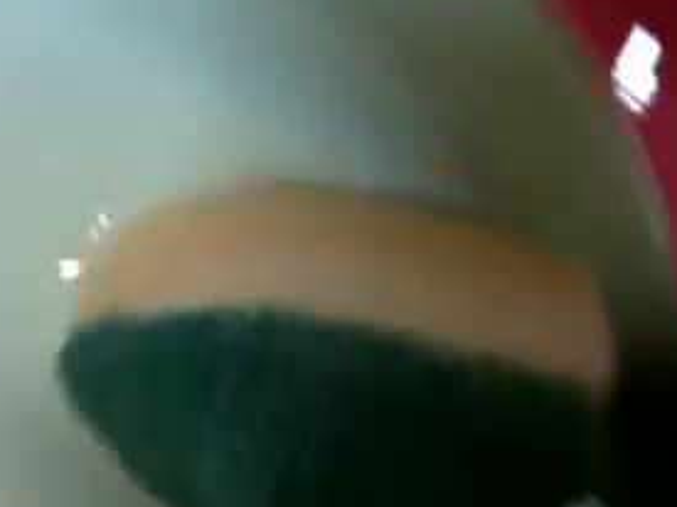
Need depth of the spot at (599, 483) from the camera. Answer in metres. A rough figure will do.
Close to 0.09 m.
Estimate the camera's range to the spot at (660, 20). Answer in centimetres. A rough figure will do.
The depth is 11 cm.
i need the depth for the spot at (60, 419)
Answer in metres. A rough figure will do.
Somewhere near 0.09 m.
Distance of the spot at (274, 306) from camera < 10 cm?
yep
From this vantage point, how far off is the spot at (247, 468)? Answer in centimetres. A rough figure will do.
The camera is 9 cm from the spot at (247, 468).
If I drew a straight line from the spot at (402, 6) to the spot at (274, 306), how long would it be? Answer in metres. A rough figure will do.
They're about 0.04 m apart.
